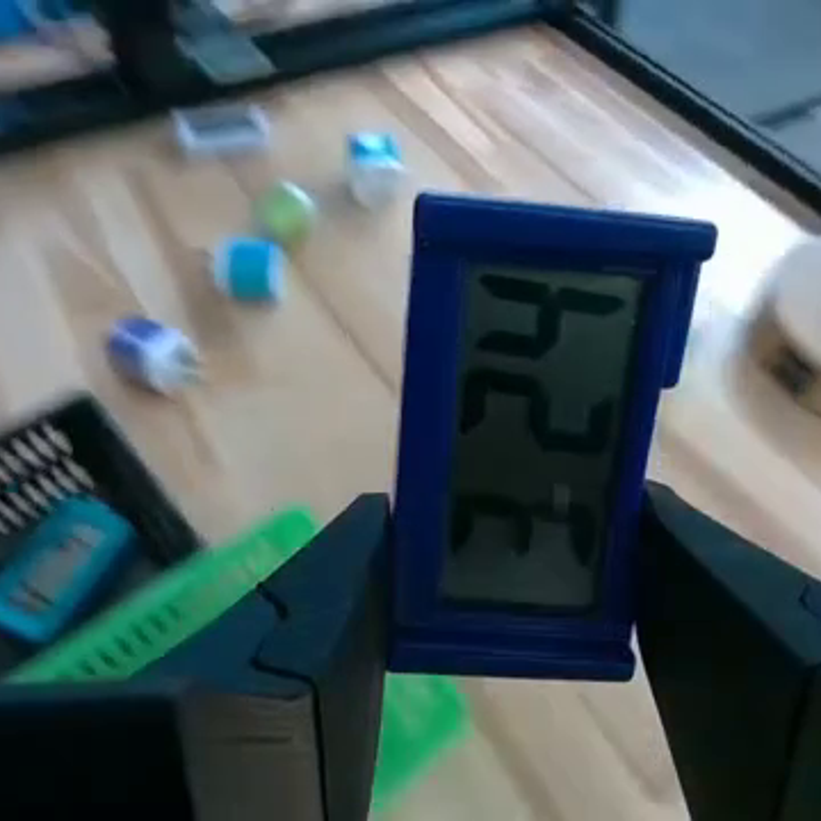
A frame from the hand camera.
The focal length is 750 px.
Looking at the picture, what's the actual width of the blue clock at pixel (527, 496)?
Roughly 3.1 centimeters.

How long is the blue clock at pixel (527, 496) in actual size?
Roughly 6.0 centimeters.

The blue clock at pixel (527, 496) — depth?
Roughly 9.7 centimeters.

